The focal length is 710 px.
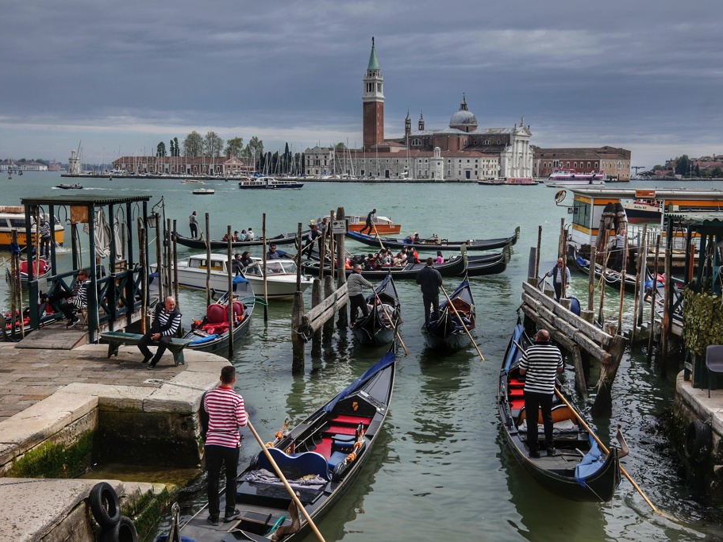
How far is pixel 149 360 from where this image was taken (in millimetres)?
8566

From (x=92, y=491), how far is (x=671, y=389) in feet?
27.9

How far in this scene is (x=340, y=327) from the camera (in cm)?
1465

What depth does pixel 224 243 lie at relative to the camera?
28.5 meters

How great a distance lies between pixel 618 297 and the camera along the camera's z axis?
760 inches

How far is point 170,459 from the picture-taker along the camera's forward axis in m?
7.18

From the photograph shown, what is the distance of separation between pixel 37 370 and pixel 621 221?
18.1 m

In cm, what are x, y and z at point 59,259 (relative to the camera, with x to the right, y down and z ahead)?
(-1222, -45, 2880)

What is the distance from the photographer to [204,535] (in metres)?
5.41

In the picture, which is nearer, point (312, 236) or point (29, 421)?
point (29, 421)

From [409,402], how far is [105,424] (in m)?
4.48

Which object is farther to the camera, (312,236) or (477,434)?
(312,236)

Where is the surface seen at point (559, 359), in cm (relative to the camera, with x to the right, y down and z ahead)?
(193, 87, 684)

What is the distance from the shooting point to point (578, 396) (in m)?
10.4

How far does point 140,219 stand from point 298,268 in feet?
9.64

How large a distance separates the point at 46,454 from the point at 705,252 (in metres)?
7.32

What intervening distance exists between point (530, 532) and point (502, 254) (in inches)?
681

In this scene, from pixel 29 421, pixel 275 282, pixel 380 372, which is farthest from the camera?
pixel 275 282

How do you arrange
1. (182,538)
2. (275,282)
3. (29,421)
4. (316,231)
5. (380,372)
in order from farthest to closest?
(316,231) > (275,282) > (380,372) > (29,421) > (182,538)

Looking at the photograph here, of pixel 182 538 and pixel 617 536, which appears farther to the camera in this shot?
pixel 617 536

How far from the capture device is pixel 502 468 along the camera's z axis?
26.0 feet

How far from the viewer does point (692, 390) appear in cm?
757

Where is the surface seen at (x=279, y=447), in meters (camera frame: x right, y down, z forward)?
(-0.80, 1.73, 6.93)
